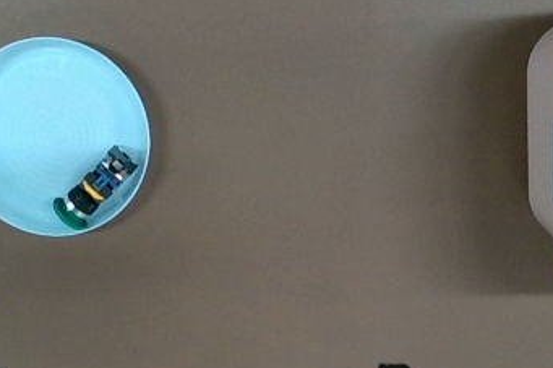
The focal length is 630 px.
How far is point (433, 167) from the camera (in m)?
0.575
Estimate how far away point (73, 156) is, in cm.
59.4
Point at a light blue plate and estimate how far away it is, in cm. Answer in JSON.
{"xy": [44, 104], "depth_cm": 58.8}
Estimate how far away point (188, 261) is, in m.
0.605
